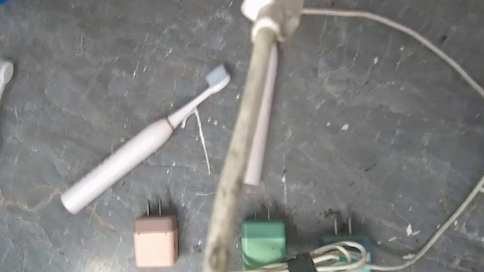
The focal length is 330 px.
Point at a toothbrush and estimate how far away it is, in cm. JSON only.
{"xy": [152, 137], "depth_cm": 33.7}
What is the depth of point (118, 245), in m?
0.357
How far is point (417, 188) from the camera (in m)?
0.326
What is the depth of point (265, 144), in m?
0.344
